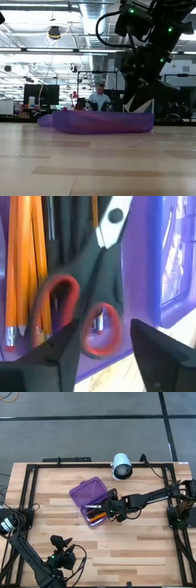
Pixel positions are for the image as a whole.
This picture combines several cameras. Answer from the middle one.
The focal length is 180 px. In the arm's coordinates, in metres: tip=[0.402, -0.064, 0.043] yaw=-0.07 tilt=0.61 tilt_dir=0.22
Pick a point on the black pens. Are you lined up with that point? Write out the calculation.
Black pens: pixel (64, 223)
Spot straight below the gripper: (75, 310)
Gap right in the picture ≈ -0.006 m
Gap up in the picture ≈ 0.066 m
Picture right, in the arm's axes = (cos(yaw), sin(yaw)) = (cos(-0.07), sin(-0.07)) = (0.998, -0.070)
Picture up, in the arm's axes = (-sin(yaw), cos(yaw)) = (0.070, 0.998)
Move = gap right * picture right + gap up * picture up = -0.006 * (0.998, -0.070) + 0.066 * (0.070, 0.998) = (-0.001, 0.066) m
Target = tip + move = (0.402, -0.064) + (-0.001, 0.066) = (0.401, 0.002) m
Distance to move = sqrt((-0.001)^2 + 0.066^2) = 0.066 m
Lined up (within 0.02 m)? 0.066 >= 0.02, so no
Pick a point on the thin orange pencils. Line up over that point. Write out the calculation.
Thin orange pencils: pixel (20, 266)
Spot straight below the gripper: (75, 310)
Gap right in the picture ≈ -0.039 m
Gap up in the picture ≈ 0.035 m
Picture right, in the arm's axes = (cos(yaw), sin(yaw)) = (cos(-0.07), sin(-0.07)) = (0.998, -0.070)
Picture up, in the arm's axes = (-sin(yaw), cos(yaw)) = (0.070, 0.998)
Move = gap right * picture right + gap up * picture up = -0.039 * (0.998, -0.070) + 0.035 * (0.070, 0.998) = (-0.036, 0.038) m
Target = tip + move = (0.402, -0.064) + (-0.036, 0.038) = (0.366, -0.026) m
Distance to move = sqrt((-0.036)^2 + 0.038^2) = 0.052 m
Lined up to begin with (within 0.02 m)? 0.052 >= 0.02, so no
